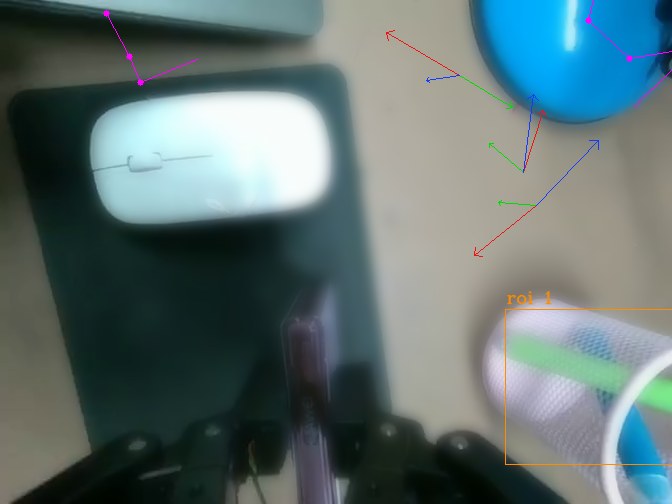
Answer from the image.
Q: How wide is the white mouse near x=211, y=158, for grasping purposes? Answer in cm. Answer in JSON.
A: {"result_cm": 5.7}
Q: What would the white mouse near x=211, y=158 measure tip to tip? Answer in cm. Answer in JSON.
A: {"result_cm": 11.2}
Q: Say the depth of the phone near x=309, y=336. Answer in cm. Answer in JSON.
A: {"result_cm": 12.4}
